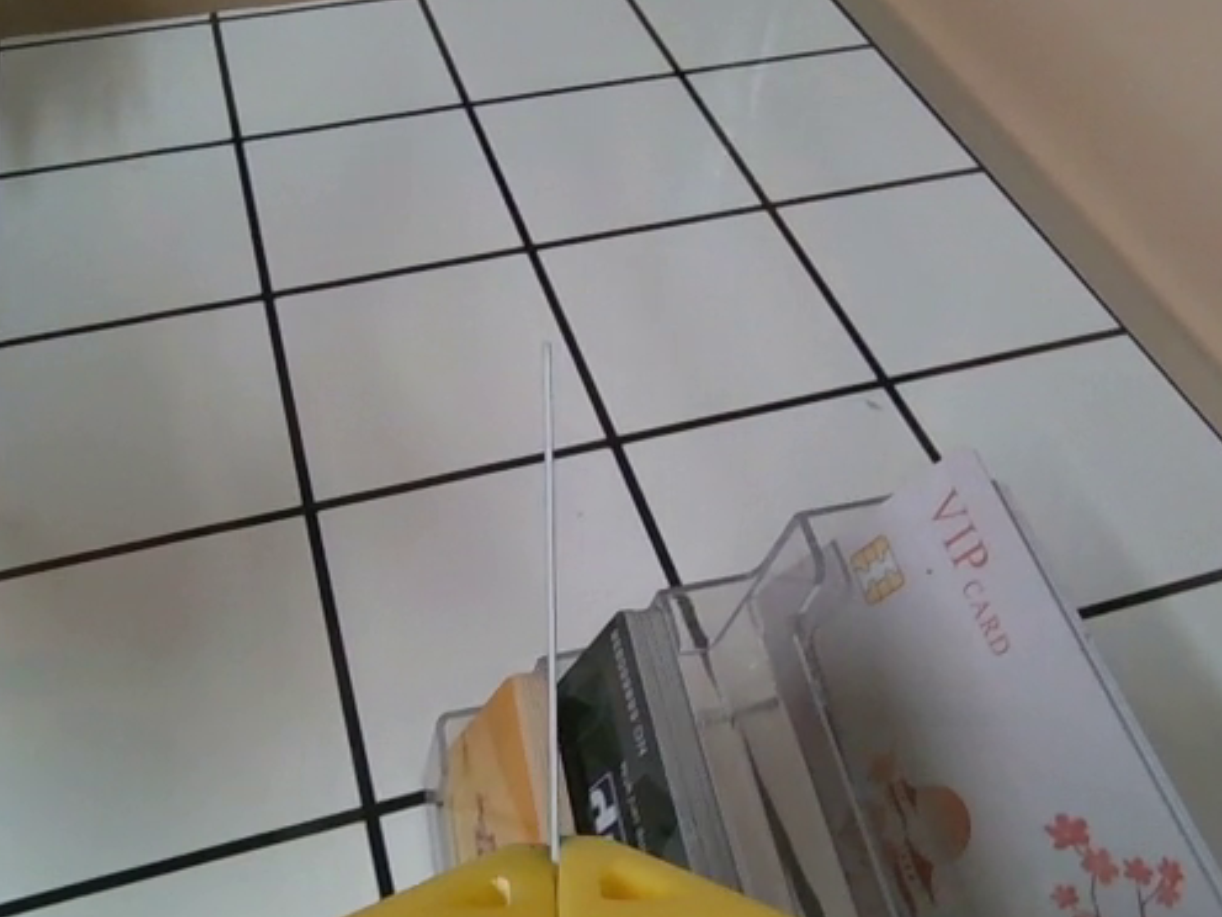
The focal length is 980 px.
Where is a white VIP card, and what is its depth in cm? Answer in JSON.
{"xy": [1043, 868], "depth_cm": 14.9}
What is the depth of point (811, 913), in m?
0.170
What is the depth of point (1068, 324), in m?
0.355
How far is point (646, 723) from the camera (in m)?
0.187
